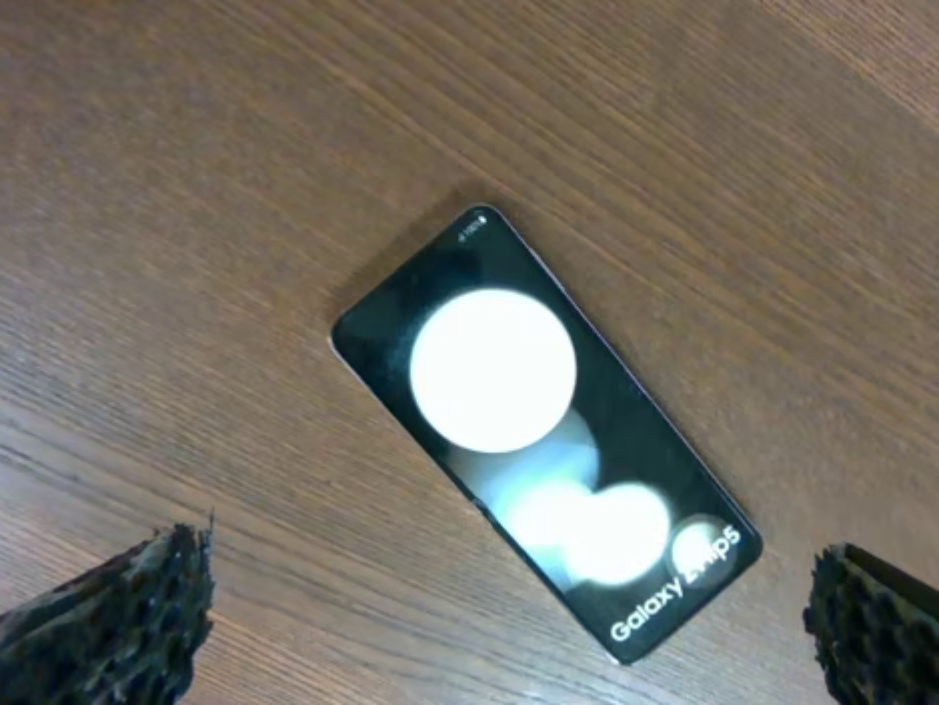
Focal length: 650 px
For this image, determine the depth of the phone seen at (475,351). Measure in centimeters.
22.4 centimeters

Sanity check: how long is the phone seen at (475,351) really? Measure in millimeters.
164 millimeters

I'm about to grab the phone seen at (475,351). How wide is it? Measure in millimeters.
71 millimeters

